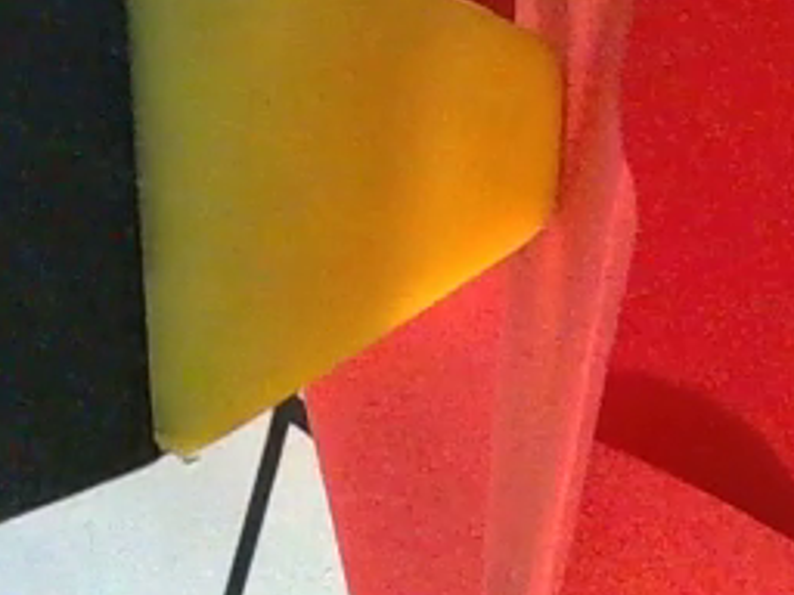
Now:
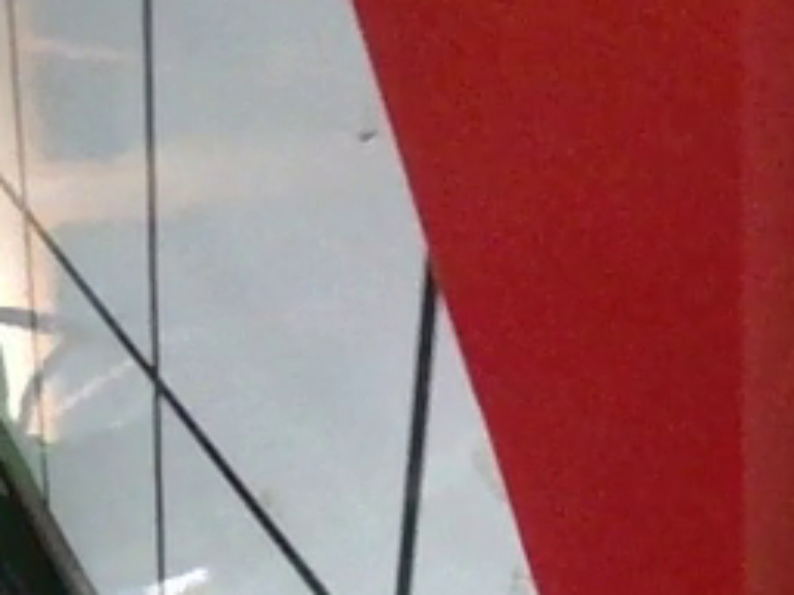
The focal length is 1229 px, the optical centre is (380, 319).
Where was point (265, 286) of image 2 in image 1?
[60, 550]
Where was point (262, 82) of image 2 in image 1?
hidden
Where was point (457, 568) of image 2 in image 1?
out of view
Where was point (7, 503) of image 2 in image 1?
out of view
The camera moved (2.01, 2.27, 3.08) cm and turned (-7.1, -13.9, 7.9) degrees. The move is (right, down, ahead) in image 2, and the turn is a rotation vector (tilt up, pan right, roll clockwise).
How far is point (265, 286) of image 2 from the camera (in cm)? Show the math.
Same point in image 1: (60, 550)
Lens distortion: small
Corrected for the turn = (60, 550) rotated by (7.1, 13.9, -7.9) degrees = (390, 410)
Shift in x = 390 − 265 = 125 px
Pixels from centre = 390 − 380 = 10 px
Depth = (focal length × move right − pixels from centre × move ahead) ÷ shift = (1229 × 2.01 − 10 × 3.08) ÷ 125 = (2470.29 − 30.8) ÷ 125 = 2439.49 ÷ 125 = 19.5 cm
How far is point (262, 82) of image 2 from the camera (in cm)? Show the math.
Same point in image 1: hidden, so can't triangulate
Depth ≈ 18.7 cm
